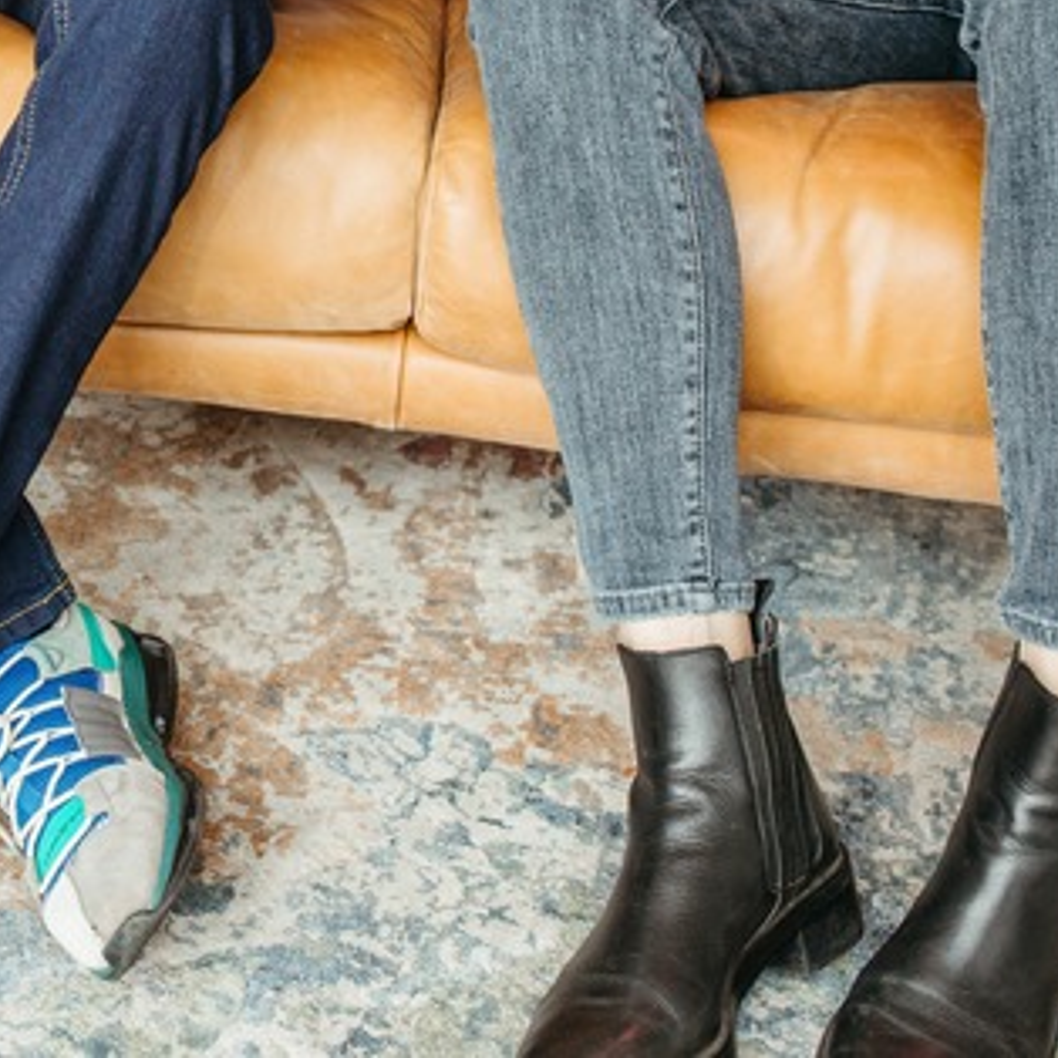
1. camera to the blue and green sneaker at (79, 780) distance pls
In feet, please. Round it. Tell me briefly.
The camera is separated from the blue and green sneaker at (79, 780) by 7 ft.
